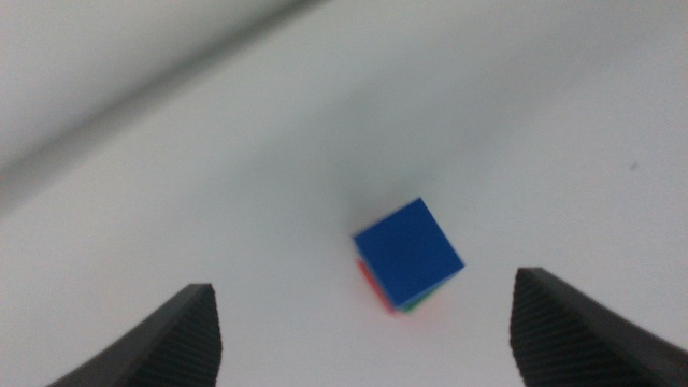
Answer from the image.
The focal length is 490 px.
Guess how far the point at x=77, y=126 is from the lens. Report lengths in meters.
0.536 m

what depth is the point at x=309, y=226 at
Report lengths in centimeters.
47.1 cm

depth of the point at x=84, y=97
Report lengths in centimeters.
51.4 cm

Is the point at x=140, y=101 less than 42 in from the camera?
Yep

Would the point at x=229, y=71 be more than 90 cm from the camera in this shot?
Nope

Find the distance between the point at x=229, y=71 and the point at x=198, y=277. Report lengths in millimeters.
234 mm

